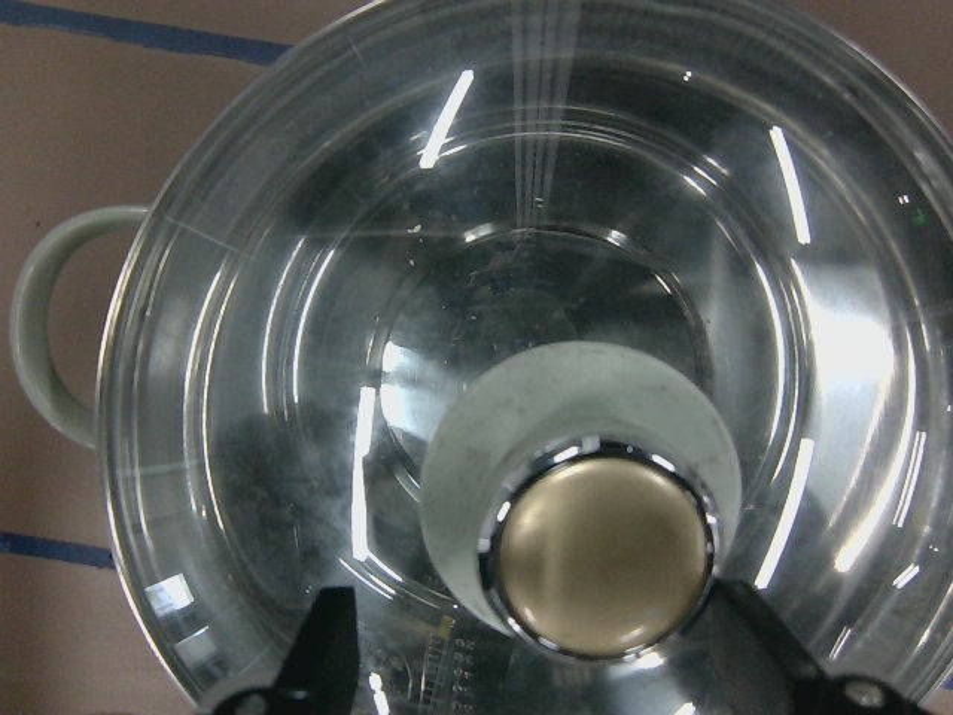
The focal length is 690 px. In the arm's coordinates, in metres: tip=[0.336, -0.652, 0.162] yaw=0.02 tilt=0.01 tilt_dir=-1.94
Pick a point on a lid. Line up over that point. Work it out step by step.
Lid: pixel (295, 304)
Spot straight below the gripper: (508, 447)
Error right in the picture: about -0.079 m
Error up in the picture: about 0.070 m
Picture right, in the arm's axes = (cos(yaw), sin(yaw)) = (cos(0.02), sin(0.02)) = (1.000, 0.020)
Picture up, in the arm's axes = (-sin(yaw), cos(yaw)) = (-0.020, 1.000)
Move = error right * picture right + error up * picture up = -0.079 * (1.000, 0.020) + 0.070 * (-0.020, 1.000) = (-0.080, 0.068) m
Target = tip + move = (0.336, -0.652) + (-0.080, 0.068) = (0.256, -0.584) m
Length of the move = sqrt((-0.080)^2 + 0.068^2) = 0.105 m
Lined up to begin with (within 0.02 m)? 0.105 >= 0.02, so no
